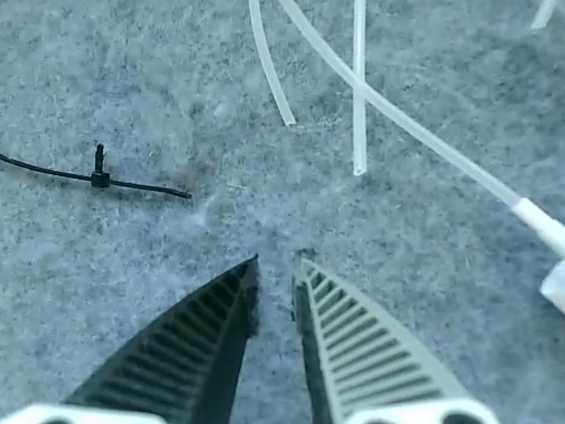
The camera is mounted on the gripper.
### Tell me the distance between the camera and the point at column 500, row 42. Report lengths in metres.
In this image, the depth of the point at column 500, row 42 is roughly 0.125 m.

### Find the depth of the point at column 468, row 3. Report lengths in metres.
Seen from the camera, the point at column 468, row 3 lies at a depth of 0.128 m.

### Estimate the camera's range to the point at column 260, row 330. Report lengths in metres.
In this image, the depth of the point at column 260, row 330 is roughly 0.145 m.

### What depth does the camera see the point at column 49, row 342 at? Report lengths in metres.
From where the picture was taken, the point at column 49, row 342 is about 0.171 m away.

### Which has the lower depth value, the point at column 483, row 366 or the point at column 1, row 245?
Between the point at column 483, row 366 and the point at column 1, row 245, the one that comes first in depth is the point at column 483, row 366.

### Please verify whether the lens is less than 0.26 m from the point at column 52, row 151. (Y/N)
Y.

